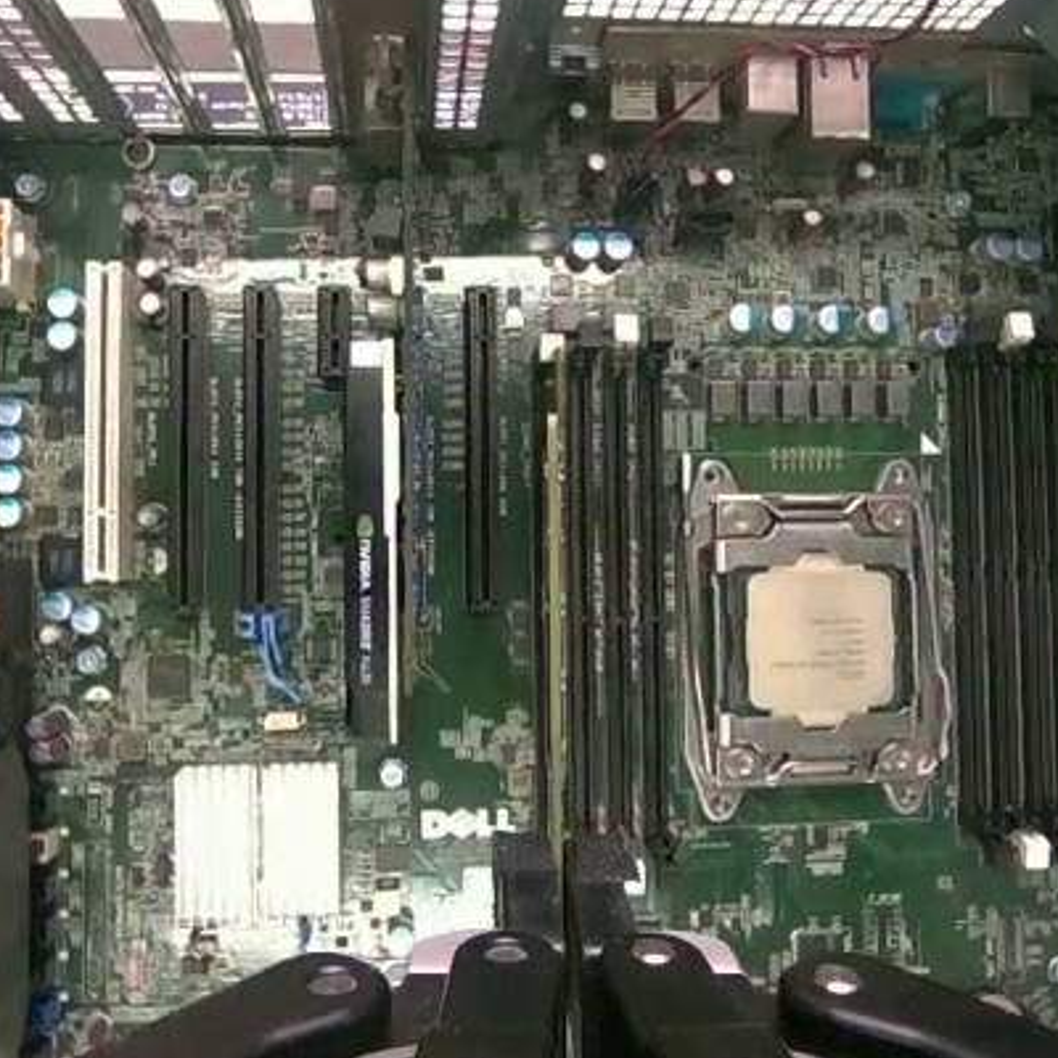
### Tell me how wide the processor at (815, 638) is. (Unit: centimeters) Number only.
4.4

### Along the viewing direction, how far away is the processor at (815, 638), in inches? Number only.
11.7

